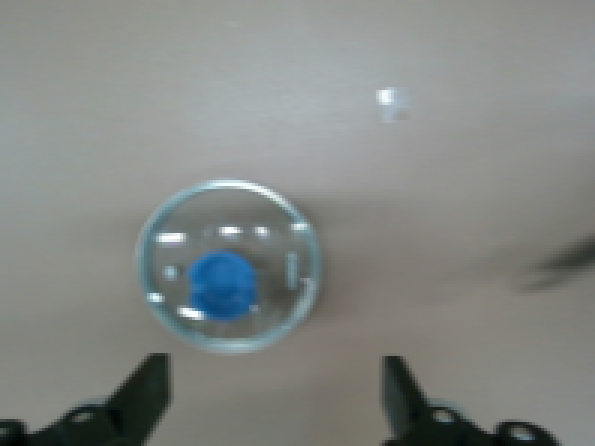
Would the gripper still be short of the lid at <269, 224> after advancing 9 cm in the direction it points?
yes
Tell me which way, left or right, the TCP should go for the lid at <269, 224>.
left
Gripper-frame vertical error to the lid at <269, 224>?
up 5 cm
